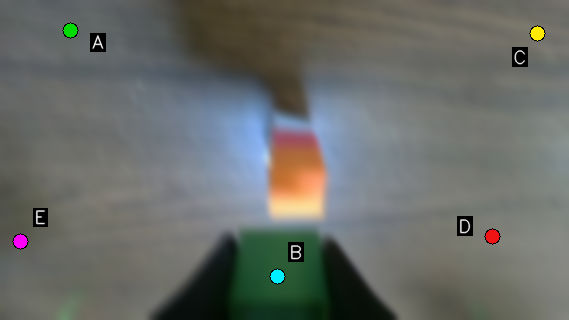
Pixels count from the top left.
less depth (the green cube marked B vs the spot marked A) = green cube marked B
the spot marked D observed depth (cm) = 25.2
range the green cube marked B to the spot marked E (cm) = 26.8
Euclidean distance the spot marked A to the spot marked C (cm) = 28.2
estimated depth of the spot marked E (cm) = 23.6
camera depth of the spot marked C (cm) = 17.9
